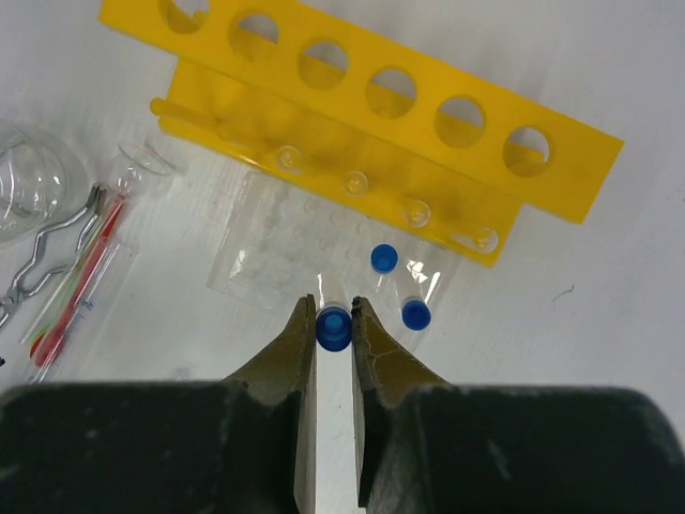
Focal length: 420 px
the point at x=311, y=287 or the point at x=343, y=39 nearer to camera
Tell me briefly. Closer: the point at x=343, y=39
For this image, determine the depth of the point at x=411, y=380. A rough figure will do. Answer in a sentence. I'd say 8 cm.
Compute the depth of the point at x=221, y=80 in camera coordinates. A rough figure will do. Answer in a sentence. I'd estimate 25 cm.
